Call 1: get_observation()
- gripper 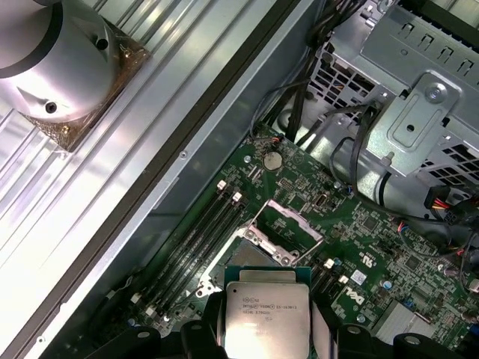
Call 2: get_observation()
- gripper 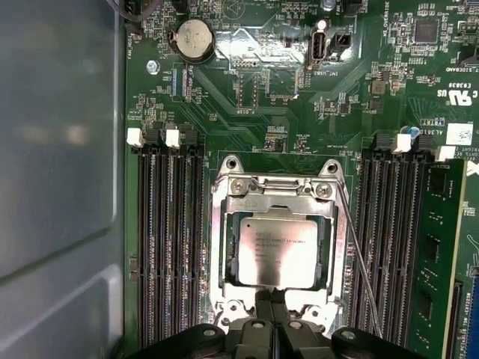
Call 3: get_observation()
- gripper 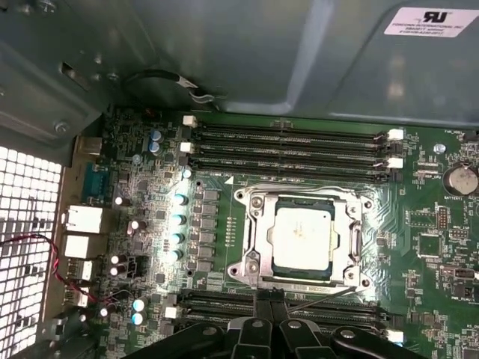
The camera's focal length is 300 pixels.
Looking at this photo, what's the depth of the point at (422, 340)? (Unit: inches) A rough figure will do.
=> 8 inches.
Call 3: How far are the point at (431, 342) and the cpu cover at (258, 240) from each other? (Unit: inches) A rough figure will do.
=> 6 inches.
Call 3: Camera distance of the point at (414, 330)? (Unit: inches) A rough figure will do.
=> 8 inches.
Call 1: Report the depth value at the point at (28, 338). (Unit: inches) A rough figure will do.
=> 7 inches.
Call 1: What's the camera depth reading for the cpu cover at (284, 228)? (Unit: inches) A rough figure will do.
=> 13 inches.
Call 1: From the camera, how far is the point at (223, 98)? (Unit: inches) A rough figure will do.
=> 7 inches.
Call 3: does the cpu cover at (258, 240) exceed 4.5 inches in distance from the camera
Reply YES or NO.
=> YES.
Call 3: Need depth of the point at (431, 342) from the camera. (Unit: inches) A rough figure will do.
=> 8 inches.
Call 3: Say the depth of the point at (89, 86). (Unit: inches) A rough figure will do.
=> 7 inches.
